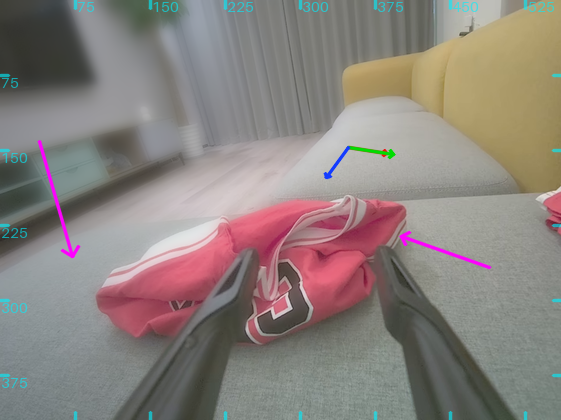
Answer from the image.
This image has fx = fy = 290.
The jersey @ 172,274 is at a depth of 24.2cm.
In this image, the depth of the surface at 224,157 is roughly 317.8cm.
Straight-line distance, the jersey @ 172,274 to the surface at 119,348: 8.7cm.
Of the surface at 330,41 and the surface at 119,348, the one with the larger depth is the surface at 330,41.
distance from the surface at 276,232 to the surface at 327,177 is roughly 45.5cm
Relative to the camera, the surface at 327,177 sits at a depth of 68.7cm.
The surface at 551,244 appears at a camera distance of 25.3cm.
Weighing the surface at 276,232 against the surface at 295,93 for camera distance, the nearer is the surface at 276,232.
